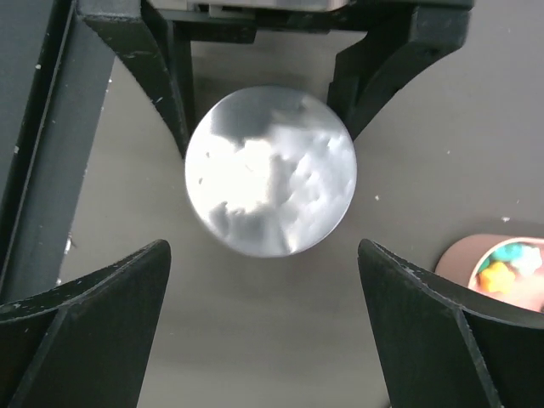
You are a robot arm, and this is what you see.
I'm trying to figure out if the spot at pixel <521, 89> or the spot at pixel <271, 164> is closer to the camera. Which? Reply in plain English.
The nearer one is the spot at pixel <271, 164>.
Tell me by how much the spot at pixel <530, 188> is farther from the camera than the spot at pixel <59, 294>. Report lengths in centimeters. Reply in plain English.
by 16.8 centimeters
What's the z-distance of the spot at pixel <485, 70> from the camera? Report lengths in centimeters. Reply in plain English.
25.2 centimeters or so.
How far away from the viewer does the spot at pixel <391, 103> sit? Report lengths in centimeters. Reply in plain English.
Close to 24.0 centimeters.
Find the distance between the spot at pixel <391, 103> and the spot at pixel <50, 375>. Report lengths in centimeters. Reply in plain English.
Just about 24.3 centimeters.
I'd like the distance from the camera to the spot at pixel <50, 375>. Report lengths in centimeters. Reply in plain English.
6.7 centimeters, roughly.
